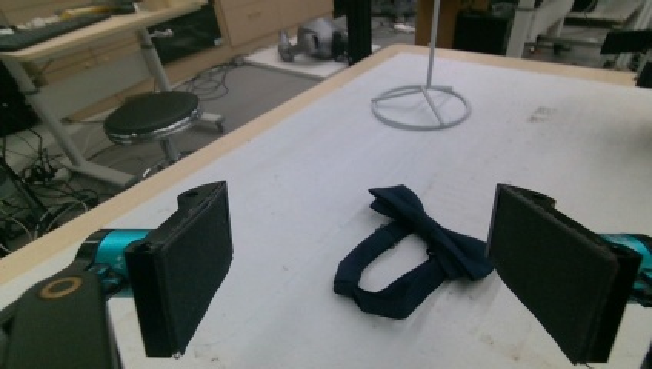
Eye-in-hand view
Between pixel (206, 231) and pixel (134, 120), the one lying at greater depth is pixel (134, 120).
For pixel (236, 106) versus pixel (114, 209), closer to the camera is pixel (114, 209).
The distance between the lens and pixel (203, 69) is 2669 millimetres.
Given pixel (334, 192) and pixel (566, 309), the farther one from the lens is pixel (334, 192).
